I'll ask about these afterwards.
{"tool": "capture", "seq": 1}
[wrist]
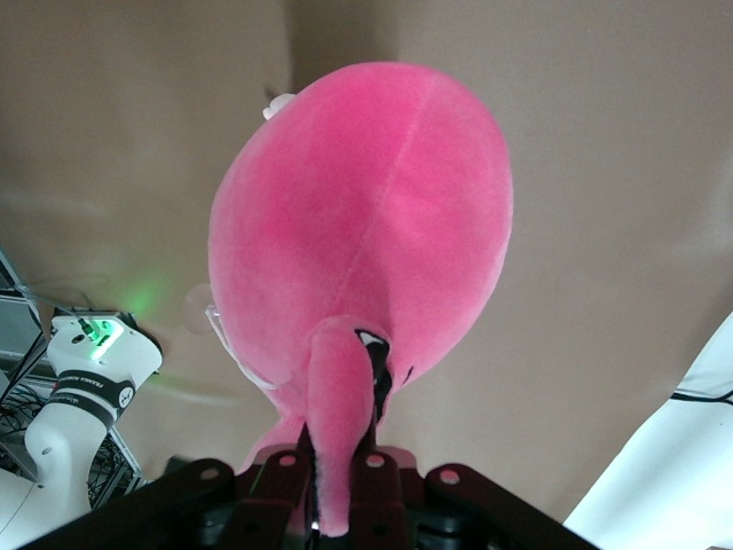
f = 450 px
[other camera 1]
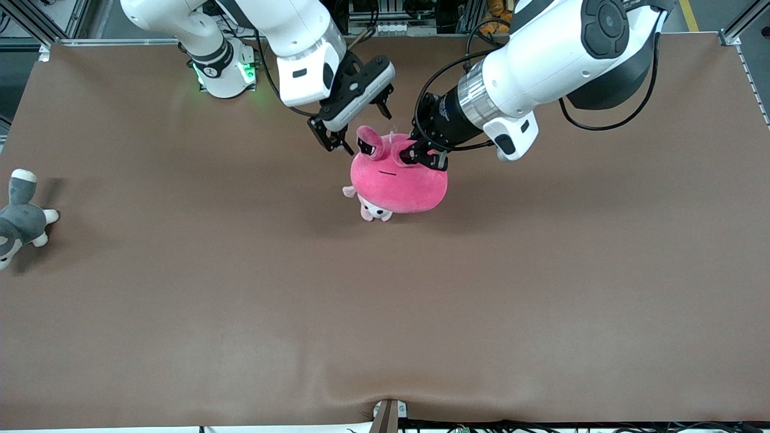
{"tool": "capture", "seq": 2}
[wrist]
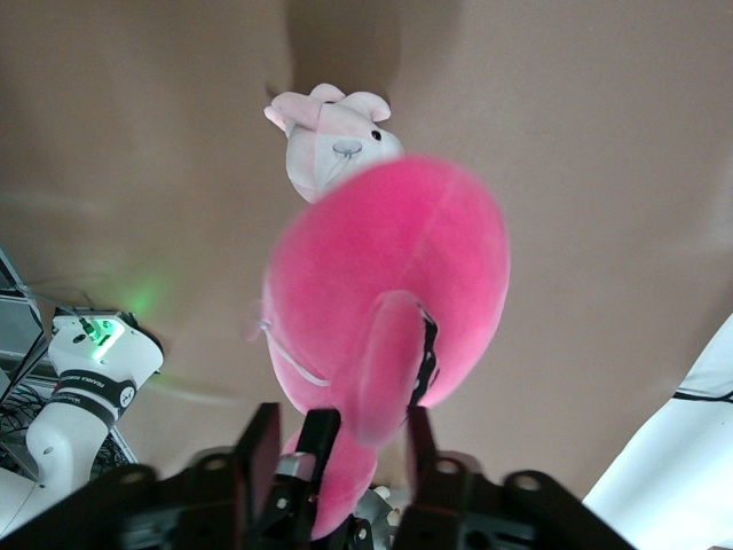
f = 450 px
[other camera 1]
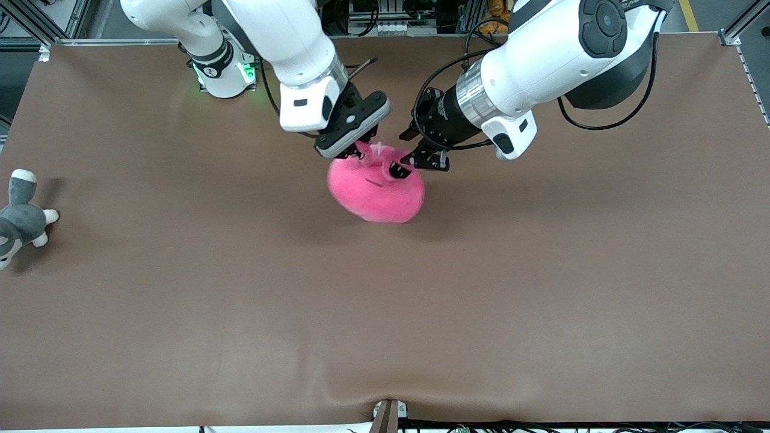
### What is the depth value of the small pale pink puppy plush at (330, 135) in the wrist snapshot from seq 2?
Around 48 cm

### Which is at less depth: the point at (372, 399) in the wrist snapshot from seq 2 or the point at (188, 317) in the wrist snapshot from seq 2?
The point at (372, 399) in the wrist snapshot from seq 2

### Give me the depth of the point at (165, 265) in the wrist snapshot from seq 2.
Around 74 cm

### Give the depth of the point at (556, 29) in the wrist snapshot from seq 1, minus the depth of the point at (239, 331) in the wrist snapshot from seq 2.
-39 cm

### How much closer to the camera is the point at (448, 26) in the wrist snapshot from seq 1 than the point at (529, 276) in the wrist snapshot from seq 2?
19 cm

